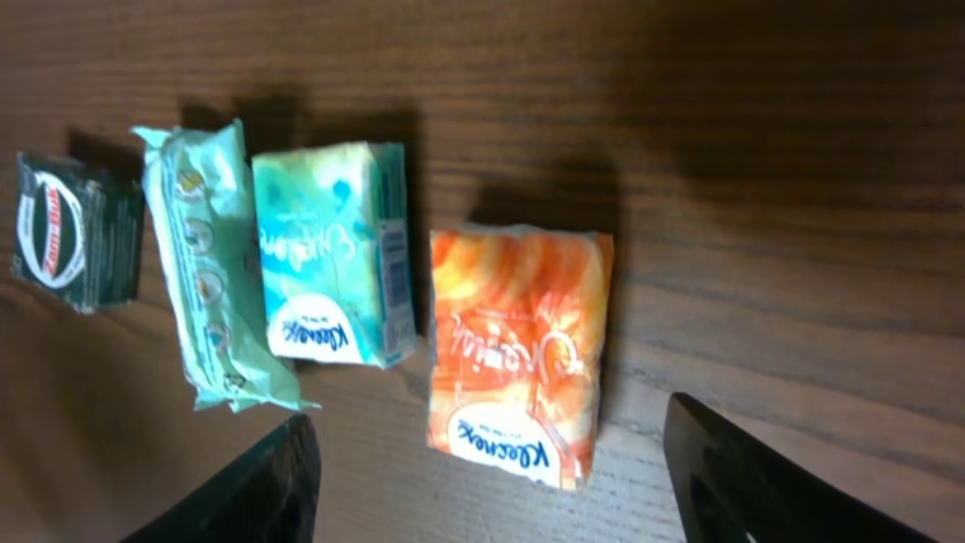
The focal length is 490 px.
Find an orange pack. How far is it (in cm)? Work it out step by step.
Location: (520, 276)
Edges: (500, 466), (524, 227)
Span in the image = √((524 - 500)² + (466 - 227)²) = 240 px
Real span ≈ 7.0 cm
Depth = focal length · real span / span in the image = 490 · 7.0 / 240 = 14.3 cm
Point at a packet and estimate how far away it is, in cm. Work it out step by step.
Location: (196, 171)
Edges: (180, 128), (255, 403)
Span in the image = √((255 - 180)² + (403 - 128)²) = 285 px
Real span ≈ 10.2 cm
Depth = focal length · real span / span in the image = 490 · 10.2 / 285 = 17.5 cm
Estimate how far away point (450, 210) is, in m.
0.17
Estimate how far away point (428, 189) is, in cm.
17.6
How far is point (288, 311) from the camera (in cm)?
17.0
